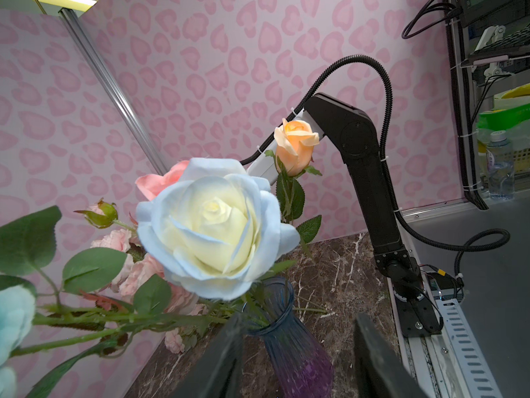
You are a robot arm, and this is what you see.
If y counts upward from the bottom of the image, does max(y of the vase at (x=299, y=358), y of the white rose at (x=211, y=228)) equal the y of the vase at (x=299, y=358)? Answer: no
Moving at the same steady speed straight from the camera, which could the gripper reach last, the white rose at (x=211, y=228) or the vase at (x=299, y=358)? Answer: the vase
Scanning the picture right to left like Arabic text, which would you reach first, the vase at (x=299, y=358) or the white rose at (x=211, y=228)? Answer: the vase
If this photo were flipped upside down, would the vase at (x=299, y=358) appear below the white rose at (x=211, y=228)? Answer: no
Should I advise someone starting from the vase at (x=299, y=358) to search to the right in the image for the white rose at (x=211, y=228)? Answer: no
